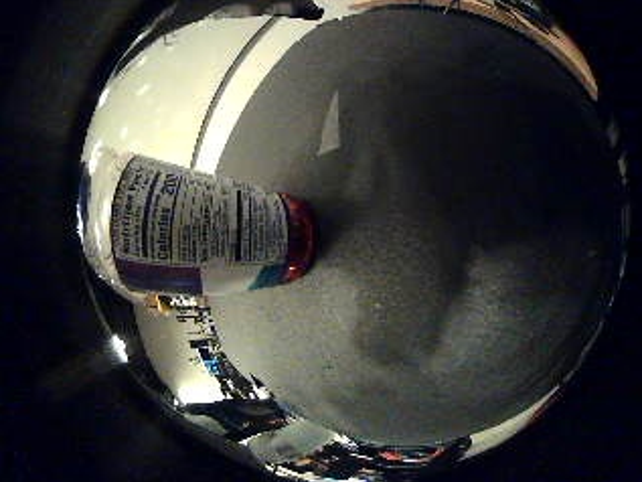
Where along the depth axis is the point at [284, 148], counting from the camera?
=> Relative to the camera, the point at [284, 148] sits at a depth of 147mm.
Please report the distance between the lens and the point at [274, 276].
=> The point at [274, 276] appears at a camera distance of 90mm.
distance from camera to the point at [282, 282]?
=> The distance between the lens and the point at [282, 282] is 102mm.
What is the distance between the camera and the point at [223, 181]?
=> Seen from the camera, the point at [223, 181] lies at a depth of 69mm.
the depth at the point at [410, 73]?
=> From the lens, the point at [410, 73] is about 52mm away.
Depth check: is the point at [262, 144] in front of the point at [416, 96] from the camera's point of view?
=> No
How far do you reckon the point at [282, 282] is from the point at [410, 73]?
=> Measured point to point, the point at [282, 282] and the point at [410, 73] are 168mm apart.
